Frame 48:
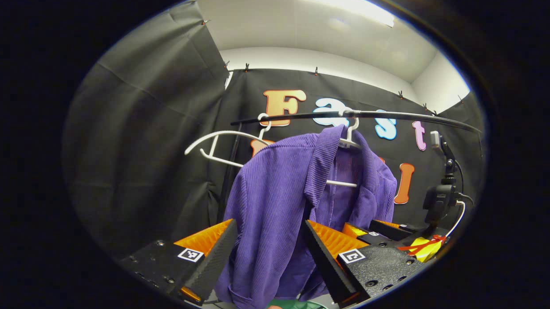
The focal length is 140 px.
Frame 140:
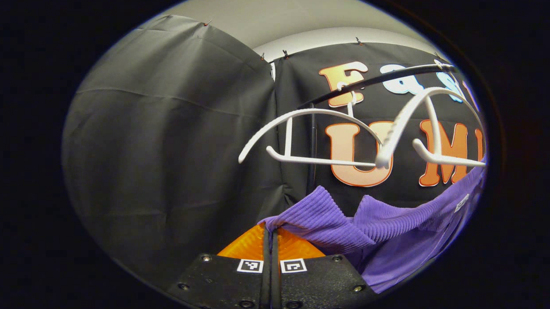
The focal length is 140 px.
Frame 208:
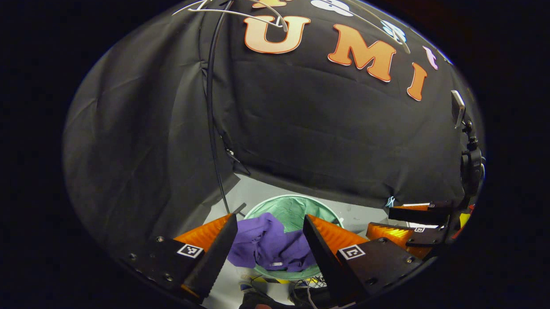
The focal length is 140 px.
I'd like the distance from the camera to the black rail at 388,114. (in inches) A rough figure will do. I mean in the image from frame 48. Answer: 9 in
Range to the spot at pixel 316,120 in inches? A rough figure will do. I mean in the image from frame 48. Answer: 32 in
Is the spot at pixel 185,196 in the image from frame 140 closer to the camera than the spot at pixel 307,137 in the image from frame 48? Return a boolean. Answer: false
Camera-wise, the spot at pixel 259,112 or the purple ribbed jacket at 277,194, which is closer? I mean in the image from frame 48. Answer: the purple ribbed jacket at 277,194
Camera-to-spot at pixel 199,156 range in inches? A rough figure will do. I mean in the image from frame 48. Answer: 28 in
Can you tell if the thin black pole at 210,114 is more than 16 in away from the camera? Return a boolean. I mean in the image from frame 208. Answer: false
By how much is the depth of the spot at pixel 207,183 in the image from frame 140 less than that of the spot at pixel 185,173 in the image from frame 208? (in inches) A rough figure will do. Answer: 7 in
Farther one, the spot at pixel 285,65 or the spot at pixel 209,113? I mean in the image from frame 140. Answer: the spot at pixel 285,65
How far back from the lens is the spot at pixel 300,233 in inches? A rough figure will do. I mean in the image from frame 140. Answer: 4 in
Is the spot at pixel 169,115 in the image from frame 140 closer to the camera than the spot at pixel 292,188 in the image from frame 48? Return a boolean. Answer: false
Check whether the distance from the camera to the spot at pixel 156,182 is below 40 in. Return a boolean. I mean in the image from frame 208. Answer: true
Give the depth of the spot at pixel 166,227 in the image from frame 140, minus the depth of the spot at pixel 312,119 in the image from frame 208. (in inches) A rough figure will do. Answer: -14 in
